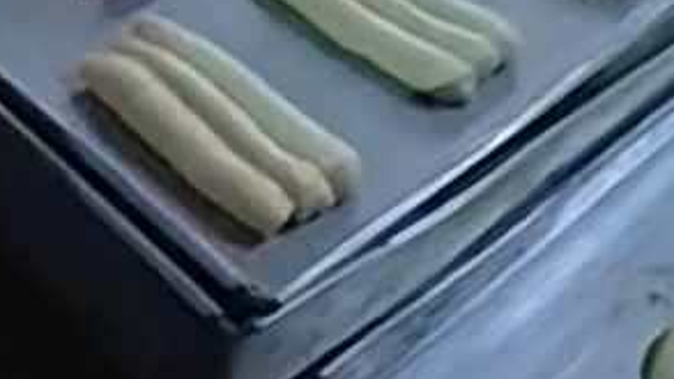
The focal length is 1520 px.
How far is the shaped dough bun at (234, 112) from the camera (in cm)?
55.0
